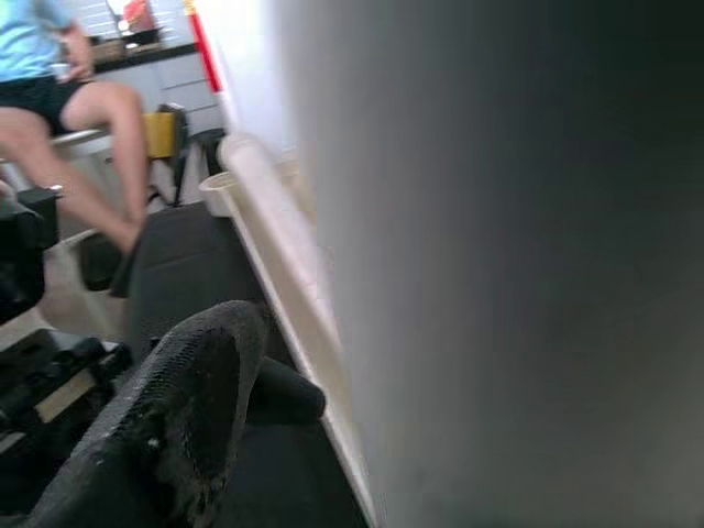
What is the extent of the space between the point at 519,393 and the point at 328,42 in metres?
0.077

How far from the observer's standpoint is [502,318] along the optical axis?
0.226 ft

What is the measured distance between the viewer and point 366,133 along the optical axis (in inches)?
2.91

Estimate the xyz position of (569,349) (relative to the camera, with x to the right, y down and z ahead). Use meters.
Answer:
(0.031, 0.013, 0.067)

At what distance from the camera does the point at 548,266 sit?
2.46 inches

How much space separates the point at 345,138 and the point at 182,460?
56 mm

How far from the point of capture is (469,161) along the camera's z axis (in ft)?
0.206

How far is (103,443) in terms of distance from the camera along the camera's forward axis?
0.058 meters

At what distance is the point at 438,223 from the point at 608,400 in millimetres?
36

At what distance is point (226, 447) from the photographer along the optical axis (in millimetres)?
71

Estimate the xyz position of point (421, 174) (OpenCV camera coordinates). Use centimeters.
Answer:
(1.0, -1.3, 6.8)

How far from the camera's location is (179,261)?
0.440 m

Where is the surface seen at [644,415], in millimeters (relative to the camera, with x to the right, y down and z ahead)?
(42, 22, 66)

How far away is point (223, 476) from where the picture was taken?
2.79 inches

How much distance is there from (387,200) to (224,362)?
3.7 cm

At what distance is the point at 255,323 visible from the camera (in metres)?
0.080
